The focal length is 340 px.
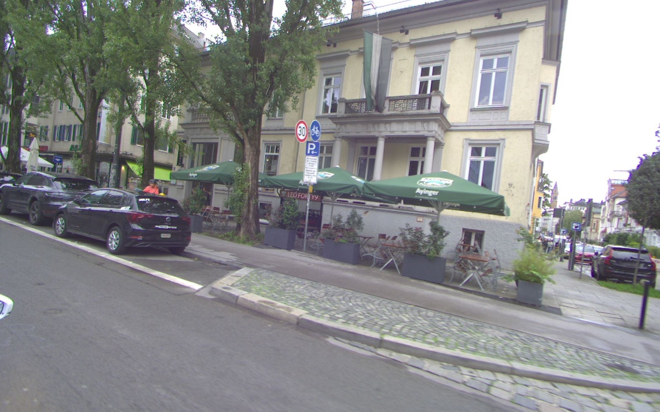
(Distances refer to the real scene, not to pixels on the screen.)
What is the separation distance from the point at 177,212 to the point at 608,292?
13384 millimetres

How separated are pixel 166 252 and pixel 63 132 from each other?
3818 centimetres

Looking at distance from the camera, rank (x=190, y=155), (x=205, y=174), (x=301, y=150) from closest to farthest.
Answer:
(x=205, y=174) → (x=301, y=150) → (x=190, y=155)

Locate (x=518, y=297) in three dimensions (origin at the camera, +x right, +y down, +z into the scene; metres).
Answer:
(4.18, 1.76, 7.56)

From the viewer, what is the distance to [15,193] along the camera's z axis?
1109 centimetres

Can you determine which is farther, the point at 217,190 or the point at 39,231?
the point at 217,190

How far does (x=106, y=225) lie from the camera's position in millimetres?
7835

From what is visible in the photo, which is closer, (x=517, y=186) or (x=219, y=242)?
(x=219, y=242)

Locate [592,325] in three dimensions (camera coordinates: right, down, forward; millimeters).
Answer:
(4649, 1886, 6038)

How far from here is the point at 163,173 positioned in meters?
32.4

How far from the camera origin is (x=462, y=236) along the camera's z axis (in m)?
14.6

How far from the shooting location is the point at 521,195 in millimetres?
13582

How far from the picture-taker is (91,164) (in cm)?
1942

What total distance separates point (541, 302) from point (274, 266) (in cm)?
596

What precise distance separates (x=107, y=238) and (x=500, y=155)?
13991 mm

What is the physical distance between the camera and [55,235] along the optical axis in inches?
353

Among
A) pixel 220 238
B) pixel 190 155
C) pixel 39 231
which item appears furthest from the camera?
pixel 190 155

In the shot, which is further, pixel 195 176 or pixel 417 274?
pixel 195 176

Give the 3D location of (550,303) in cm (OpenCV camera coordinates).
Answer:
(496, 192, 767)

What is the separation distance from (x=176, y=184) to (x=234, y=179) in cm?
1196

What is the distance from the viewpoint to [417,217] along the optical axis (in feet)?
45.9

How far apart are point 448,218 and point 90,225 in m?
12.8

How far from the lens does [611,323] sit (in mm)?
6475
